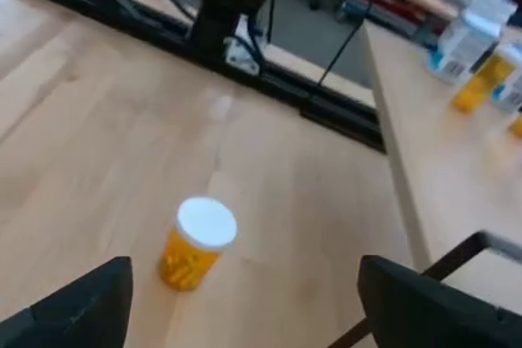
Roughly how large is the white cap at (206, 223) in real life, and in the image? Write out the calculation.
Actual size ≈ 4.5 cm
Endpoints: (176, 223), (236, 223)
Size in the image = 236 - 176 = 60 px
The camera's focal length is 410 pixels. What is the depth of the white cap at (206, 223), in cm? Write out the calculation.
Depth = focal length * actual size / size in the image = 410 * 4.5 / 60 = 30.8 cm
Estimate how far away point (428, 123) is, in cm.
34.4
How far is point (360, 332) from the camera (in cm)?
24.3
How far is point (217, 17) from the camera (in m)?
0.548
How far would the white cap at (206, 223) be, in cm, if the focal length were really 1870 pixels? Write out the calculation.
Depth = focal length * actual size / size in the image = 1870 * 4.5 / 60 = 140.2 cm
